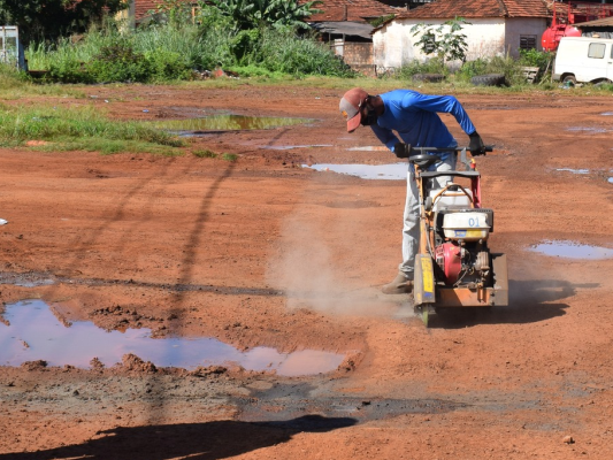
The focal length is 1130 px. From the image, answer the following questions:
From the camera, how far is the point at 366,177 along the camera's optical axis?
46.3ft

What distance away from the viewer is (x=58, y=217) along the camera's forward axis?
10698 millimetres

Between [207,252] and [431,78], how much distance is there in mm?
28391

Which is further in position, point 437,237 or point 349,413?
point 437,237

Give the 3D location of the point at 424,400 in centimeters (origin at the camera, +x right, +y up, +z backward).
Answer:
(58, -85, -555)

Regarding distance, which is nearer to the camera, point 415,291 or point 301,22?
point 415,291

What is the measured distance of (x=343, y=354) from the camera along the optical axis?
255 inches

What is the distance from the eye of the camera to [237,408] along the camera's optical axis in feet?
18.0

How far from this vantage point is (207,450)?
4.85m

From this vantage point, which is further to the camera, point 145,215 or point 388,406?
point 145,215

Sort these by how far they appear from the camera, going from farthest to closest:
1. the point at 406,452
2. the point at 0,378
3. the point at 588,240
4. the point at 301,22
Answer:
the point at 301,22 → the point at 588,240 → the point at 0,378 → the point at 406,452

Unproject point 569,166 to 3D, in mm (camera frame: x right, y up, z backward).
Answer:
(3720, 906, -15681)

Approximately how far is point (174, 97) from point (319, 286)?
2213 centimetres

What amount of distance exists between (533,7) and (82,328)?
4608cm

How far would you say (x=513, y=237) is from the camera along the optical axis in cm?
1008

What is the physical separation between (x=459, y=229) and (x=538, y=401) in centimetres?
162

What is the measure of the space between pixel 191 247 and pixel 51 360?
10.1ft

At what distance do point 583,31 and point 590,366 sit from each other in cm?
4117

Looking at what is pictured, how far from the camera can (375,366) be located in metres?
6.22

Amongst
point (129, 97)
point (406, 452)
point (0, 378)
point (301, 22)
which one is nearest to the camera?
point (406, 452)

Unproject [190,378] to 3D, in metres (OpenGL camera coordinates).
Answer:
(-0.60, -0.78, -6.00)

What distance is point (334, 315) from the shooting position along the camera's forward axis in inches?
289

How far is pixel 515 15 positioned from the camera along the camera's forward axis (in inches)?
1930
